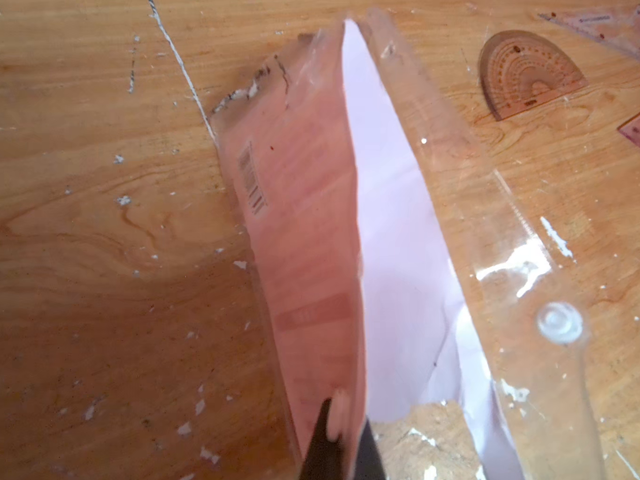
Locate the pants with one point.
Not in the image.
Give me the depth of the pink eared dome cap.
No pink eared dome cap in this image.
